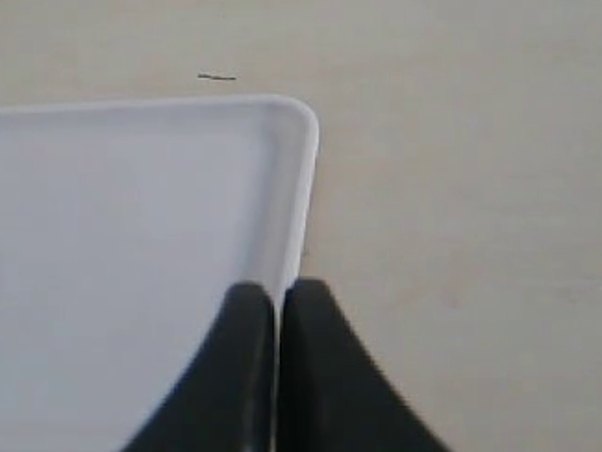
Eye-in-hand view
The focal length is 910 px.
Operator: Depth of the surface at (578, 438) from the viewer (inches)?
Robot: That's 11.8 in.
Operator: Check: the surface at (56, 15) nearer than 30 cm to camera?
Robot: No.
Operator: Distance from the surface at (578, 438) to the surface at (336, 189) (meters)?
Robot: 0.147 m or so.
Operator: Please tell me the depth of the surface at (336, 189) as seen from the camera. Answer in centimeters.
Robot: That's 40.0 cm.
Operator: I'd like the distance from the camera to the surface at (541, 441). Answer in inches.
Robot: Depth: 11.9 in.
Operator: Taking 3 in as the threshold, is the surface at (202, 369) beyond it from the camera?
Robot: Yes.
